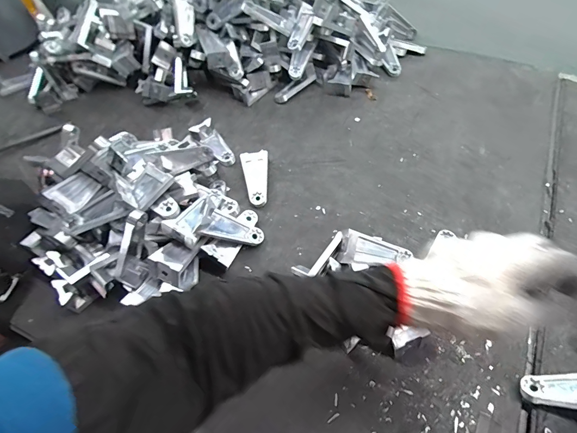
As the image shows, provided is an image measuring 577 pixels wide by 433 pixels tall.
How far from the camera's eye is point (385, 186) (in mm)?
525

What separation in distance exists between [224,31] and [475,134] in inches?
20.02

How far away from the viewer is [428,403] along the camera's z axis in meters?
0.355

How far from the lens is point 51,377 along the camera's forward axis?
19.4 centimetres

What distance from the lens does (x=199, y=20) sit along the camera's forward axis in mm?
657

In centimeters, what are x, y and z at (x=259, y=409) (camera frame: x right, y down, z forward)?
(-3.1, 21.4, 37.7)

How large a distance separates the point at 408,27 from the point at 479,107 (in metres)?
0.312

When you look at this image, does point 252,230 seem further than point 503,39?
No

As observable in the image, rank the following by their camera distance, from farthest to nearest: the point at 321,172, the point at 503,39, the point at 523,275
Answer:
the point at 503,39 → the point at 321,172 → the point at 523,275

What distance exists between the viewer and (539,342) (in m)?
0.369

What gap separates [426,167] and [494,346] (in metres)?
0.282

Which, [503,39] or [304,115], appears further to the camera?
[503,39]

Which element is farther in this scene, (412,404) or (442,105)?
(442,105)

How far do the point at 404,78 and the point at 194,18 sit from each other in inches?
16.77

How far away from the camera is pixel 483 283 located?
0.232 meters

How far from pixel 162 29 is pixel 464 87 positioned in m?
0.578

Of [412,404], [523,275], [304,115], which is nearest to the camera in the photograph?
[523,275]

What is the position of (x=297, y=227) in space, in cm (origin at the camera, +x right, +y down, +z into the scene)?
(1.5, 1.6, 50.6)

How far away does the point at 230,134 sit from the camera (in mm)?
641

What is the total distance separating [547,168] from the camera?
0.499 metres

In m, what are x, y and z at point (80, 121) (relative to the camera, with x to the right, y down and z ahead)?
(-0.411, -0.189, 0.710)

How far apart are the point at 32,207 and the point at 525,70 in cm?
87.8

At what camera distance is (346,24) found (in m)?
0.664
